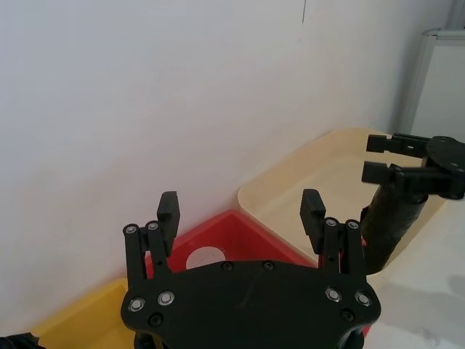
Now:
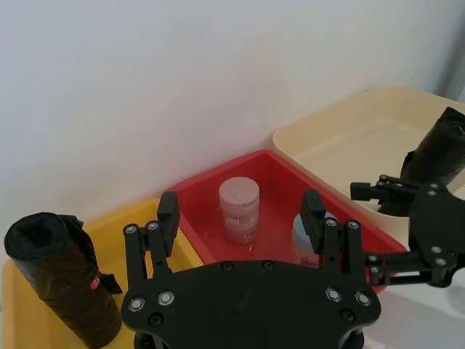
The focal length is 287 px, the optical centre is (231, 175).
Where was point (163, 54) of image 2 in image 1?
[116, 143]
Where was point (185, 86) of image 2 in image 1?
[142, 167]
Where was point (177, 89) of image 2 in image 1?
[134, 171]
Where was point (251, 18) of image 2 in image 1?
[201, 95]
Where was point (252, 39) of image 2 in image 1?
[205, 113]
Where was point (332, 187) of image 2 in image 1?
[296, 249]
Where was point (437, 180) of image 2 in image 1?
[390, 239]
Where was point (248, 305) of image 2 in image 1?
on the gripper
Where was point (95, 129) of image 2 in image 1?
[51, 225]
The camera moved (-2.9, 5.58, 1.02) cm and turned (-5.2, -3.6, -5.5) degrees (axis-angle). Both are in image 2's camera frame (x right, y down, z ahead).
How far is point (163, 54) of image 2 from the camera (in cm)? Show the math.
In image 1: (116, 143)
Lens distortion: small
Without the rotation = (116, 143) rotated by (5.2, 3.6, 5.5) degrees = (140, 107)
Parallax in y = 107 - 54 = 53 px
Pixels from centre = 107 - 175 = -68 px
Depth = (focal length * move down - pixels from centre * move ahead) / parallax = (287 * 5.58 - (-68) * 1.02) / 53 = (1601.46 - (-69.36)) / 53 = 1670.82 / 53 = 31.5 cm
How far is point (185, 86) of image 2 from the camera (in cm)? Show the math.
In image 1: (142, 167)
Lens distortion: small
Without the rotation = (142, 167) rotated by (5.2, 3.6, 5.5) degrees = (163, 134)
Parallax in y = 134 - 86 = 48 px
Pixels from centre = 134 - 175 = -41 px
Depth = (focal length * move down - pixels from centre * move ahead) / parallax = (287 * 5.58 - (-41) * 1.02) / 48 = (1601.46 - (-41.82)) / 48 = 1643.28 / 48 = 34.2 cm
